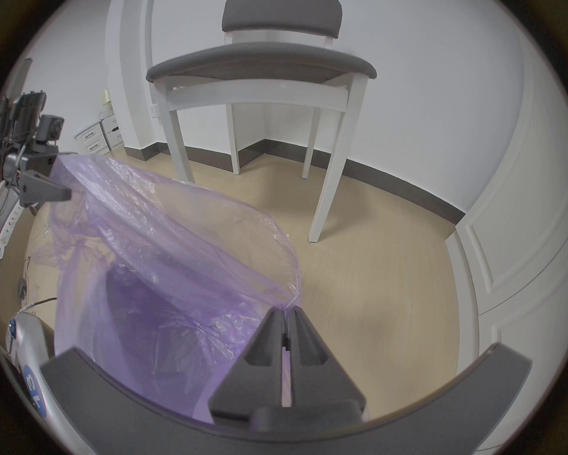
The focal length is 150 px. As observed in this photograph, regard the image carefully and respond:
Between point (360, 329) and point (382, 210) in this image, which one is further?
point (382, 210)

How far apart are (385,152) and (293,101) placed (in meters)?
0.629

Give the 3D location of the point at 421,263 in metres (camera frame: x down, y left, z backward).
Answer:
(0.126, -0.493, -0.426)

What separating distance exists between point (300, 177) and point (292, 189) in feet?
0.377

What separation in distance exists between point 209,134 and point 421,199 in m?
1.116

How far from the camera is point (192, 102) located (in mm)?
189

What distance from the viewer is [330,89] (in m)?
0.181

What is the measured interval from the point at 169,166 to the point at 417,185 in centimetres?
139.5

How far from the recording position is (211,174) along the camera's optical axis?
69.5cm

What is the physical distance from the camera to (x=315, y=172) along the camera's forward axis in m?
0.760

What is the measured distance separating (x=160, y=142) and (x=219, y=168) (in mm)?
629

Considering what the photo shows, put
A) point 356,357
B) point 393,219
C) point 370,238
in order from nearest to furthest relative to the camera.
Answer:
point 356,357
point 370,238
point 393,219

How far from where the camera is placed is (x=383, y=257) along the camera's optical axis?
438 mm

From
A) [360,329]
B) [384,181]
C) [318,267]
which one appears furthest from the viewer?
[384,181]

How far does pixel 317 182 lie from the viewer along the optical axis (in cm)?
69.2

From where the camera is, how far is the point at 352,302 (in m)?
0.345

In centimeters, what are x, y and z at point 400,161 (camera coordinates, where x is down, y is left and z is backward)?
(-31.3, -55.3, -58.4)

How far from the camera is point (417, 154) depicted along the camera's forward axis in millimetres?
518

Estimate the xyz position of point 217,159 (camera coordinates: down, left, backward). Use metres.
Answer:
(-0.340, 0.333, -0.692)

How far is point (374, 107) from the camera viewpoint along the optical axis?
0.487m

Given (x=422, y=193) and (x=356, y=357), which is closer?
(x=356, y=357)

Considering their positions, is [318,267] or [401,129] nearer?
[318,267]

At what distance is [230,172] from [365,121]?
0.679 m
